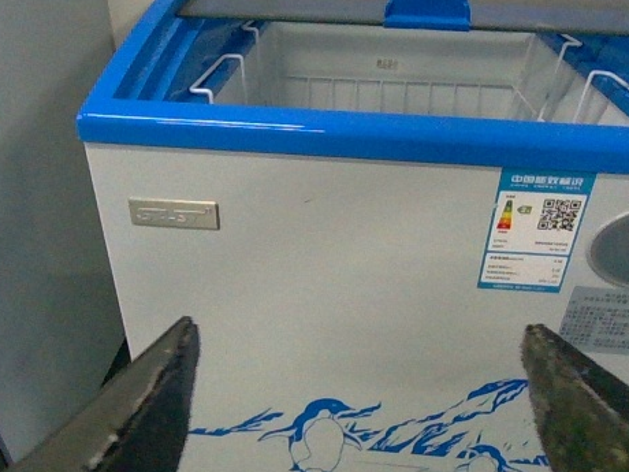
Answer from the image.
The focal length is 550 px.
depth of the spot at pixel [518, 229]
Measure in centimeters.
about 40.4 cm
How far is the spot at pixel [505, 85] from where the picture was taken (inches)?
about 34.2 in
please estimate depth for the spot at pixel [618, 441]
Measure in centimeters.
about 7.4 cm
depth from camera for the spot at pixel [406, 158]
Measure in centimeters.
about 38.0 cm
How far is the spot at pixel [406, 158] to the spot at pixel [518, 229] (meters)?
about 0.103 m
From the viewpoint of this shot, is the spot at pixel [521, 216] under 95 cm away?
yes
